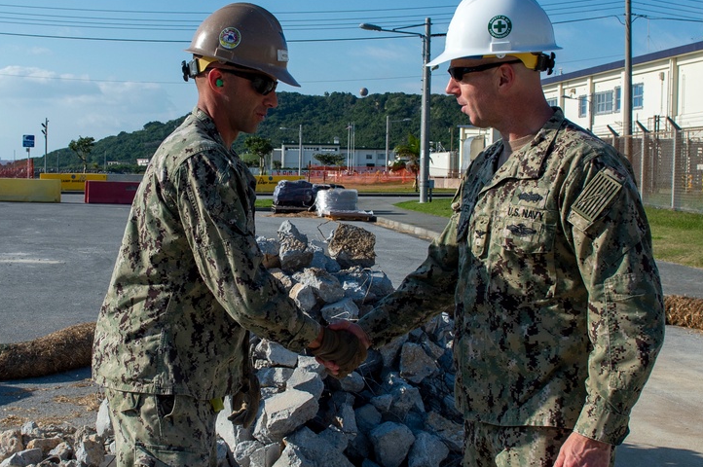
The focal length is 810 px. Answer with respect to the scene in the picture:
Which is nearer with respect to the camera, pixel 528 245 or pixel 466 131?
pixel 528 245

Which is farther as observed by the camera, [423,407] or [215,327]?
[423,407]

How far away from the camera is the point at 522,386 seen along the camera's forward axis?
250 cm

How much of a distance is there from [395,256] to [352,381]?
38.2ft

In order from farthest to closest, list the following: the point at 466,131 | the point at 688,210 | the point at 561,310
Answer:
the point at 466,131 → the point at 688,210 → the point at 561,310

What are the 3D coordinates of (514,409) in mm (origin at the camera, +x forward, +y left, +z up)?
(2494, -502, -540)

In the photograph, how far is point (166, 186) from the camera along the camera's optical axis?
8.64ft

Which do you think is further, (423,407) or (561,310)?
(423,407)

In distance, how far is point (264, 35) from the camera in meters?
2.96

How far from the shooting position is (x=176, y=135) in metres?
2.75

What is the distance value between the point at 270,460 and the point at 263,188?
149 feet

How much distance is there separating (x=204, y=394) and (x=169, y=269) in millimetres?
431

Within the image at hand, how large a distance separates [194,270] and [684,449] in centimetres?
428

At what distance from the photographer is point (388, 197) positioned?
46383 millimetres

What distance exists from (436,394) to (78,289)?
25.5 ft

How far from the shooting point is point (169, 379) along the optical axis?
2603mm

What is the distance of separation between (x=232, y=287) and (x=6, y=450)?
2669 millimetres

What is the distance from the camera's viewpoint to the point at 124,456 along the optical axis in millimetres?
2653

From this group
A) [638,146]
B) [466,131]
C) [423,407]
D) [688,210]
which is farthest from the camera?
[466,131]

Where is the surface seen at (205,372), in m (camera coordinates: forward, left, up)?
(2.70, 0.48, -0.46)

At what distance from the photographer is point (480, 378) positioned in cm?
259

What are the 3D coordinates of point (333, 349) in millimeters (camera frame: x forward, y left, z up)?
(2996, 66, -429)

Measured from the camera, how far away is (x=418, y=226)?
24217 millimetres
